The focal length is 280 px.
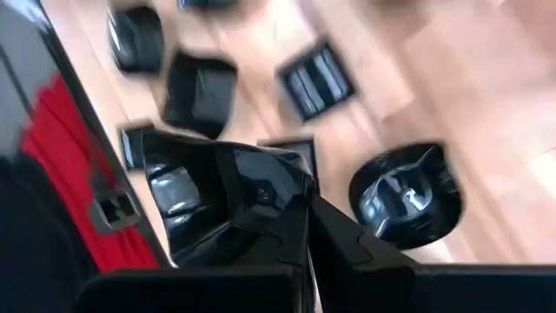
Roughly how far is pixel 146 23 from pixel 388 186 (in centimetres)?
33.2

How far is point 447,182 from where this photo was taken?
0.778ft

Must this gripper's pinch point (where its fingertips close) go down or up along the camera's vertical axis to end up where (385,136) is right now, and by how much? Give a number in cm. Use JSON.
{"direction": "up", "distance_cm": 3.8}

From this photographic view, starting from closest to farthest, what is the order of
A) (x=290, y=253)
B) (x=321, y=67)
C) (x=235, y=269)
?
(x=235, y=269), (x=290, y=253), (x=321, y=67)

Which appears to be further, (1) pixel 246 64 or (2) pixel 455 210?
(1) pixel 246 64

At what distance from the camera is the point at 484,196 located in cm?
24.1

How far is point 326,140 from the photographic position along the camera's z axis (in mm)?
287

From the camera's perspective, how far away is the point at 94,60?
403mm

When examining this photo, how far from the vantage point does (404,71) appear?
0.25 meters

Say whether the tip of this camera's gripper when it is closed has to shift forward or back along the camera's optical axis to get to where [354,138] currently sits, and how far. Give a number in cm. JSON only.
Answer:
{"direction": "forward", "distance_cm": 16.7}

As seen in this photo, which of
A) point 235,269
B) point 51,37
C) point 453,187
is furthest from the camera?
point 51,37

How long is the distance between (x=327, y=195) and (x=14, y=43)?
58.6 centimetres

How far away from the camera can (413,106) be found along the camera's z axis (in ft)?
0.83

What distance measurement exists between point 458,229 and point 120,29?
435 mm

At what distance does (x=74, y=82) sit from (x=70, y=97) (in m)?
0.03

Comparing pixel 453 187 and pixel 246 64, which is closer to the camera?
pixel 453 187

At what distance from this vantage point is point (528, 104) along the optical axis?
22.3 cm

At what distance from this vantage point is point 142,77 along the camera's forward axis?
14.57 inches

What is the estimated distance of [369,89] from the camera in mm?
267

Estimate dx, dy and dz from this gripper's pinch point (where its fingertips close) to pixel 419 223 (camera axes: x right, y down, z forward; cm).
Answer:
(11.0, 4.0, 13.8)

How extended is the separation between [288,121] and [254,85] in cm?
5.7

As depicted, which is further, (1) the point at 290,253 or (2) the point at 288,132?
(2) the point at 288,132

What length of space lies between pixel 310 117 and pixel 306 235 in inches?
8.59

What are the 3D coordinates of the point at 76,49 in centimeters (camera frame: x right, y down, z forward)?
(-31.0, -16.0, 41.6)

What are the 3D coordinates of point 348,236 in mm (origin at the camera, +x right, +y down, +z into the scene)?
(16, 20, 70)

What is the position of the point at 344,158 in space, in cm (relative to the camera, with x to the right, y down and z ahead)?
(6.2, 0.2, 28.2)

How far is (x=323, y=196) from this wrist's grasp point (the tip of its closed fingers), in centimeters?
19.0
